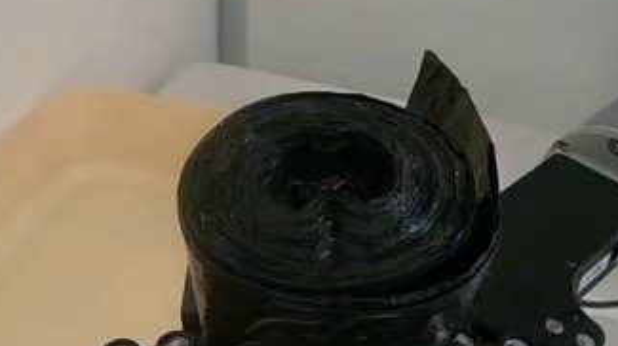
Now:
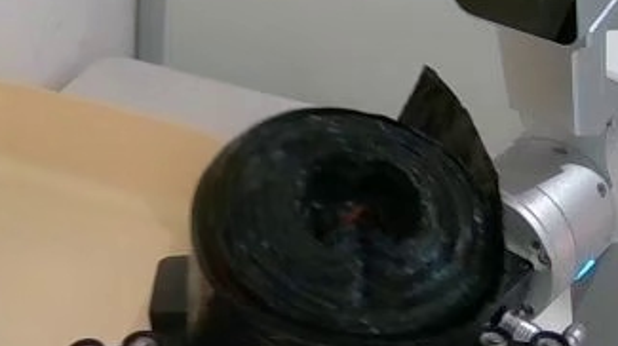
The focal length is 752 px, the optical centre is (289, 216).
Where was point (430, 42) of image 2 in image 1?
[509, 33]
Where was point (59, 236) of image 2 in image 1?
[162, 231]
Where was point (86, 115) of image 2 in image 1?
[182, 116]
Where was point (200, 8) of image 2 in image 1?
[280, 12]
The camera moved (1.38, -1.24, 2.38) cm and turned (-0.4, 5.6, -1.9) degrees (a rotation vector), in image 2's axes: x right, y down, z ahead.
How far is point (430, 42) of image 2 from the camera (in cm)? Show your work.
In image 1: (509, 33)
Lens distortion: small
With the camera's turn undone = (509, 33) rotated by (0.4, -5.6, 1.9) degrees = (437, 38)
Parallax in x = 437 − 430 = 7 px, too small to triangulate
Depth ≈ 90.2 cm
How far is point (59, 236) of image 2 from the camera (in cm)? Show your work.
In image 1: (162, 231)
Lens distortion: small
With the camera's turn undone = (162, 231) rotated by (0.4, -5.6, 1.9) degrees = (85, 220)
Parallax in x = 85 − 59 = 26 px
Pixels from centre = 85 − 289 = -204 px
Depth = (focal length × move right − pixels from centre × move ahead) ÷ parallax = (752 × 1.38 − (-204) × 2.38) ÷ 26 = (1037.76 − (-485.52)) ÷ 26 = 1523.28 ÷ 26 = 58.6 cm
